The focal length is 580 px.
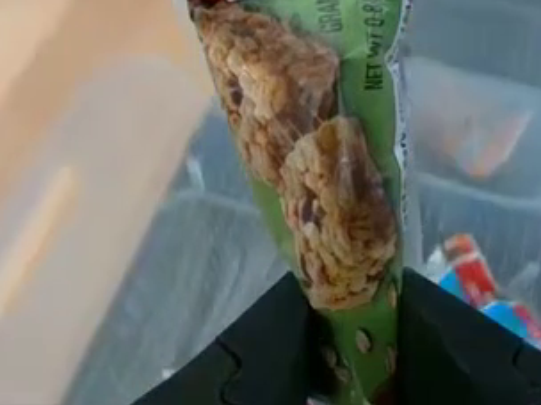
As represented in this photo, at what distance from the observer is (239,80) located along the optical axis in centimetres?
8.7

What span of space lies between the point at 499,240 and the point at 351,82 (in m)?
0.20

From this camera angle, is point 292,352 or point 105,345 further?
point 105,345

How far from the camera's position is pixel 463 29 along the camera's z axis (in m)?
0.32

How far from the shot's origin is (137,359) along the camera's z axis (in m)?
0.24

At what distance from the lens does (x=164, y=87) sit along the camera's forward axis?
1.010ft

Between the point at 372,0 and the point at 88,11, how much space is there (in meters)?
0.29

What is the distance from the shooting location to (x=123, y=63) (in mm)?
317

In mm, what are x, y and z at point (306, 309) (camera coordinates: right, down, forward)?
(6, 17, 89)

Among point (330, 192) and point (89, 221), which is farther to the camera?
point (89, 221)

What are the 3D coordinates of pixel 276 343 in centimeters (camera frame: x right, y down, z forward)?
(0.1, 1.8, 7.4)

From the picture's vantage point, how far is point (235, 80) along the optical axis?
0.09m

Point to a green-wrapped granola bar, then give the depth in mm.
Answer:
(328, 155), 83 mm

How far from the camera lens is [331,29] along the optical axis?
0.278ft

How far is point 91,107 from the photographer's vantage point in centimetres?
30.3

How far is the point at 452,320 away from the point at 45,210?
23.7 centimetres

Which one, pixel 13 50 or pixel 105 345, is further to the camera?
pixel 13 50

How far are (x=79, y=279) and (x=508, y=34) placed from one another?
26.0cm
